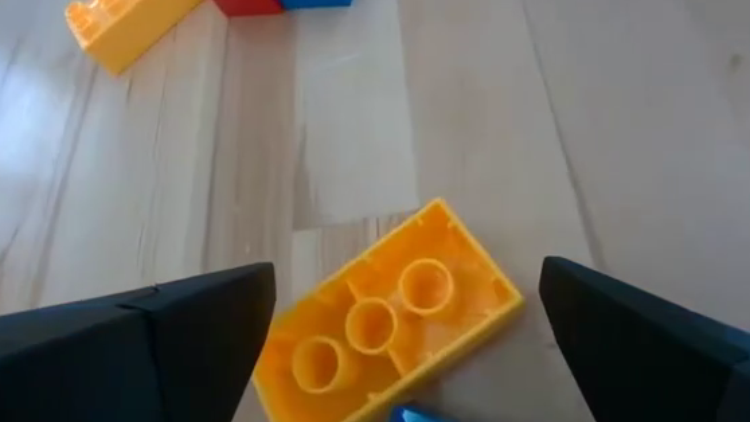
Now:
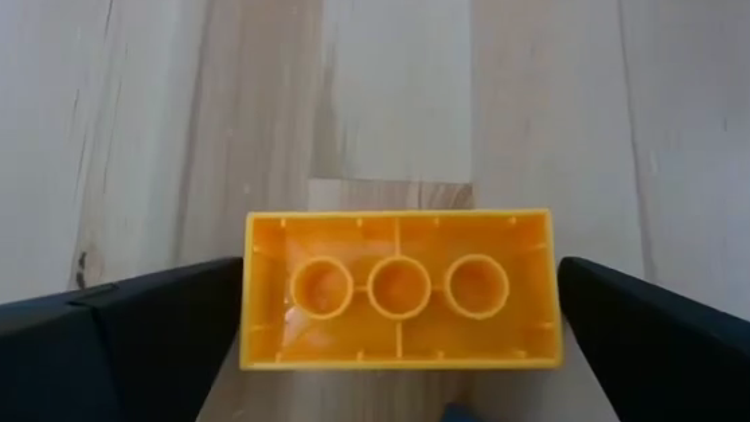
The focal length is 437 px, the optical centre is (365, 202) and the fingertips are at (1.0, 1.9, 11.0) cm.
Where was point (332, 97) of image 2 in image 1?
[305, 163]
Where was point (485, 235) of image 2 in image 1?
[418, 244]
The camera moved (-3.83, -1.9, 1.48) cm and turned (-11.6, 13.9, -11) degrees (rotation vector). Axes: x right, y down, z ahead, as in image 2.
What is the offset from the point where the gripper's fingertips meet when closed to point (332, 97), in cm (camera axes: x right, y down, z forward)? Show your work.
Same point in image 1: (305, 163)
Lens distortion: small
Corrected for the turn = (305, 163) rotated by (11.6, -13.9, 11) degrees = (205, 42)
Parallax in x = 205 - 332 = -127 px
Pixels from centre = 205 - 365 = -160 px
Depth = (focal length * move right - pixels from centre * move ahead) / parallax = (437 * (-3.83) - (-160) * 1.48) / (-127) = (-1673.71 - (-236.8)) / (-127) = -1436.91 / (-127) = 11.3 cm
Right of the camera = (x - centre x) * depth / focal length = (332 - 365) * 11.3 / 437 = -0.9 cm
Down from the camera = (y - centre y) * depth / focal length = (97 - 202) * 11.3 / 437 = -2.7 cm
Offset = (right, down, depth) - fingertips = (-0.9, -2.7, 11.3) - (1.0, 1.9, 11.0) = (-1.9, -4.6, 0.3) cm
Between the fingers? no
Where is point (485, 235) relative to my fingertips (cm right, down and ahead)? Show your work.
Same point in image 1: (418, 244)
Lens distortion: small
Corrected for the turn = (418, 244) rotated by (11.6, -13.9, 11) degrees = (311, 154)
Parallax in x = 311 - 485 = -174 px
Pixels from centre = 311 - 365 = -54 px
Depth = (focal length * move right - pixels from centre * move ahead) / parallax = (437 * (-3.83) - (-54) * 1.48) / (-174) = (-1673.71 - (-79.92)) / (-174) = -1593.79 / (-174) = 9.2 cm
Right of the camera = (x - centre x) * depth / focal length = (485 - 365) * 9.2 / 437 = 2.5 cm
Down from the camera = (y - centre y) * depth / focal length = (235 - 202) * 9.2 / 437 = 0.7 cm
Offset = (right, down, depth) - fingertips = (2.5, 0.7, 9.2) - (1.0, 1.9, 11.0) = (1.5, -1.2, -1.8) cm
Between the fingers? maybe
